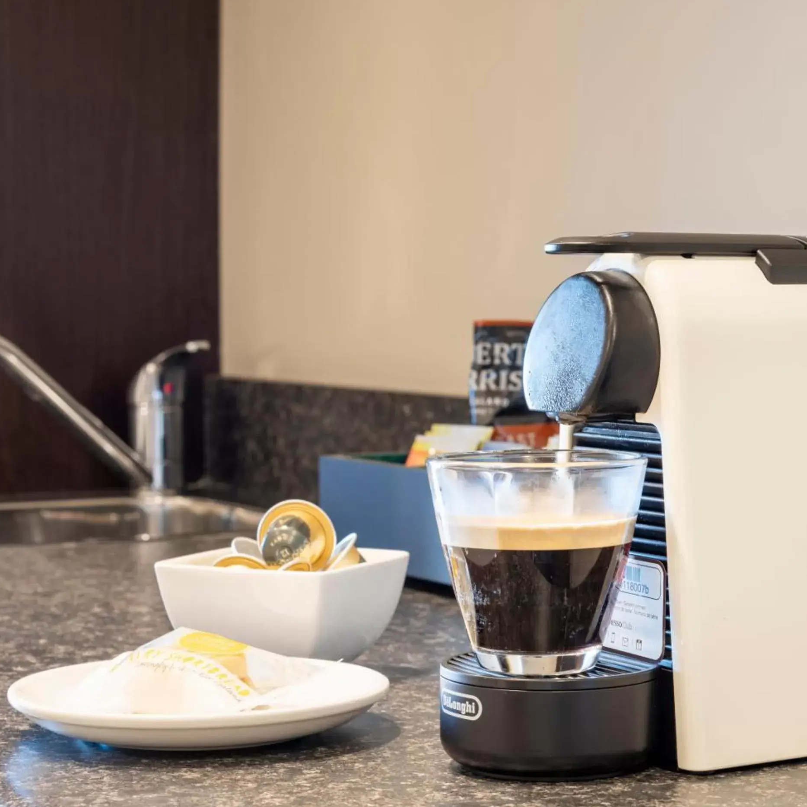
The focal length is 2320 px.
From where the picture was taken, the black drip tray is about 87.6 centimeters away.
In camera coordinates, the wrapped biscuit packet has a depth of 92.8 centimeters.
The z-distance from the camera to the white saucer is 90.3 centimeters.
